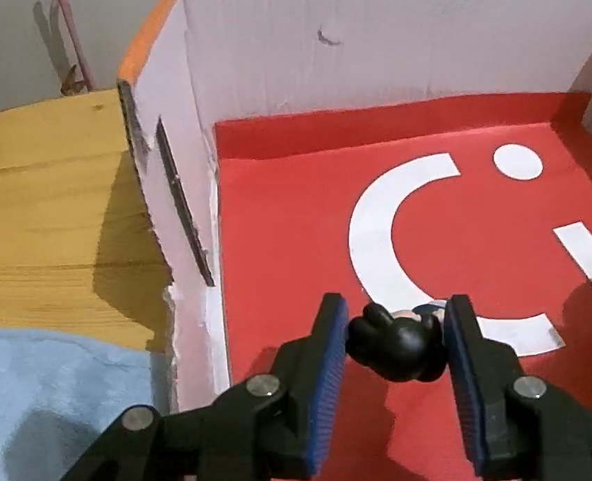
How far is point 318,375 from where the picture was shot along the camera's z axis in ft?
0.292

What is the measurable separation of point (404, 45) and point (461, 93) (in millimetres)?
45

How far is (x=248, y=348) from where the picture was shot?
0.169 meters

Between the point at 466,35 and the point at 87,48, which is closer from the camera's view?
the point at 466,35

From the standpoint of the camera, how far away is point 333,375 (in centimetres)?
9.8

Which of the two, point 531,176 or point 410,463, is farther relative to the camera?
point 531,176

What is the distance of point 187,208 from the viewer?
161 mm

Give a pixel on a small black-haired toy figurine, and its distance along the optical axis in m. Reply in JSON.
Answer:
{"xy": [395, 340], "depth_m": 0.112}

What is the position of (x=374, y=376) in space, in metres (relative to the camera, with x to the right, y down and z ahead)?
(0.027, 0.051, 0.152)

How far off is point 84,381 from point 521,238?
0.215 meters

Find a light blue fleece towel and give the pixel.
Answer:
[14, 398]

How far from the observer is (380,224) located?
0.204m

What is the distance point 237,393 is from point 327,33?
0.181 meters

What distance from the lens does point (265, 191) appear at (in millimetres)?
228

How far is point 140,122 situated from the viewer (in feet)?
0.352

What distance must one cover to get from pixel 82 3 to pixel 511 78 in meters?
1.330

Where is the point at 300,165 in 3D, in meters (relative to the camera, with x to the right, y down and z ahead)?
(0.002, -0.042, 0.240)

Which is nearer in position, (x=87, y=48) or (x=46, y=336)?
(x=46, y=336)

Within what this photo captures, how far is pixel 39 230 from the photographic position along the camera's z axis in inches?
9.68
